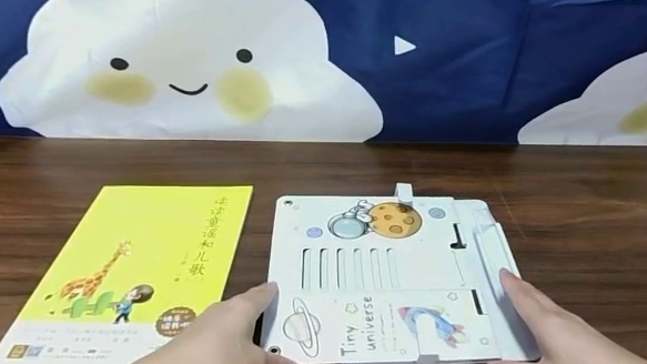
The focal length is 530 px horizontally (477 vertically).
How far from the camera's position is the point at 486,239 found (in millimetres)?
527

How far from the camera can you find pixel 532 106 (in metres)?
0.581

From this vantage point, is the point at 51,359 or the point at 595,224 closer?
the point at 51,359

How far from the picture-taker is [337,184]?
2.002ft

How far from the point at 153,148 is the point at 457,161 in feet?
1.278

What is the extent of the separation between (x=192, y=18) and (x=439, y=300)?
1.366 ft

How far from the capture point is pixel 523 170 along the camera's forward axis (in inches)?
24.53

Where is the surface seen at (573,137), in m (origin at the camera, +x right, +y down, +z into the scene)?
(0.322, -0.064, 0.652)

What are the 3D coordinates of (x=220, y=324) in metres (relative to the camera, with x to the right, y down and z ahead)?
(-0.071, 0.110, 0.379)

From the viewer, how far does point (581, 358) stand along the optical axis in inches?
13.70

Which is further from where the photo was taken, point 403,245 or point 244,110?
point 244,110

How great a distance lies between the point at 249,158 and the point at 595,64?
16.27 inches

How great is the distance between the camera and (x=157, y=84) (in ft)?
2.201

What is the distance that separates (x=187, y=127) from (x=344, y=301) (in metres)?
0.359

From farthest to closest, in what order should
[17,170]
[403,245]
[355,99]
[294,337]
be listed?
[17,170] → [355,99] → [403,245] → [294,337]

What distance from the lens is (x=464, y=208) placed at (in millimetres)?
563

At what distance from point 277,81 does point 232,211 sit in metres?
0.179

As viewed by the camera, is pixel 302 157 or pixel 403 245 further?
pixel 302 157

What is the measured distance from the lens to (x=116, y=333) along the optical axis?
18.57 inches

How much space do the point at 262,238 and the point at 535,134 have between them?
14.69 inches

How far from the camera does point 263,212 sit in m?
0.583

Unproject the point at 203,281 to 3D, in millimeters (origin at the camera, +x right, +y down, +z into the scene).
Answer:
(-111, 103, 511)

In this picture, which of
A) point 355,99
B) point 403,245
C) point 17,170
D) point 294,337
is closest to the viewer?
point 294,337
